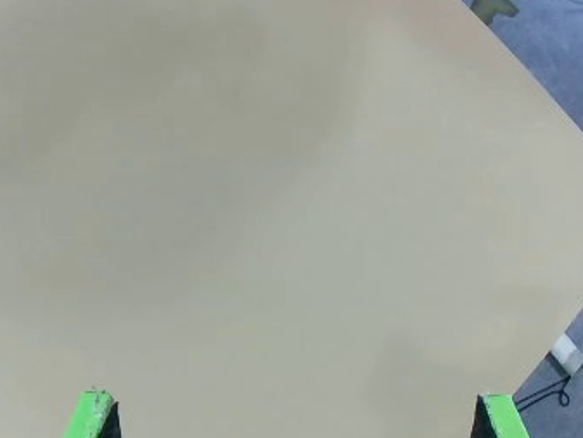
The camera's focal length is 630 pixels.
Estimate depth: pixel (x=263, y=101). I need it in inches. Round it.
Pixel (x=263, y=101) is at a depth of 20 in.
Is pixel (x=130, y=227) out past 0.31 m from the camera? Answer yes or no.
Yes
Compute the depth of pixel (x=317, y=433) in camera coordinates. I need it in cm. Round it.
Looking through the camera, pixel (x=317, y=433) is about 45 cm away.
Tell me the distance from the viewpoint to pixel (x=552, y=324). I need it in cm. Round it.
The estimated depth of pixel (x=552, y=324) from the camera is 50 cm.
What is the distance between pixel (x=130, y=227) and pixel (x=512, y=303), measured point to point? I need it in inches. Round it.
Pixel (x=130, y=227) and pixel (x=512, y=303) sit about 12 in from each other.
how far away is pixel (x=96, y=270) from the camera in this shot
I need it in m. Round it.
The distance between the lens and pixel (x=96, y=270) is 0.45 m.
